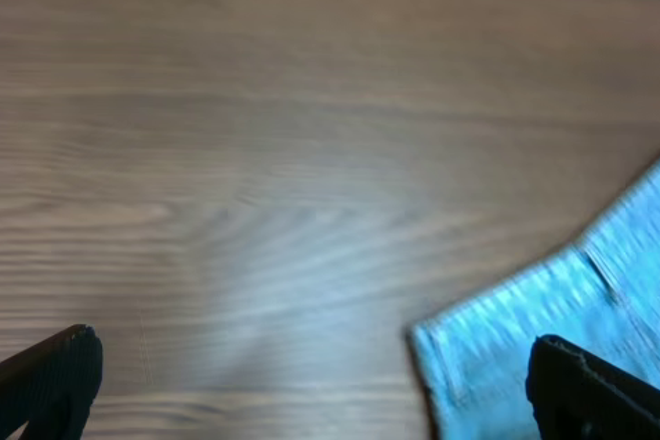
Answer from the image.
the denim shorts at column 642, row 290 side relative to gripper (left/right):
right
the denim shorts ahead of fingertips along the gripper's axis (millimetres):
222
